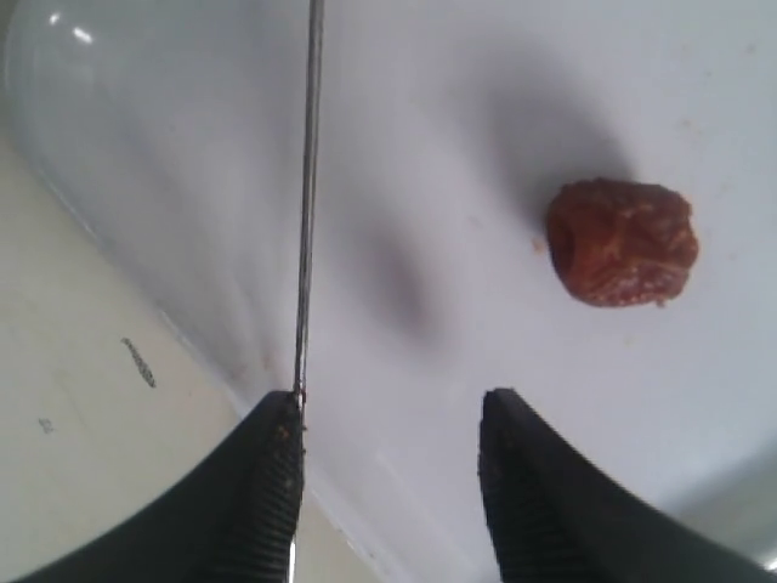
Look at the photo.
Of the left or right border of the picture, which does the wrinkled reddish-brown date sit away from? left
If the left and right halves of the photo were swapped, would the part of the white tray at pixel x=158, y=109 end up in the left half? no
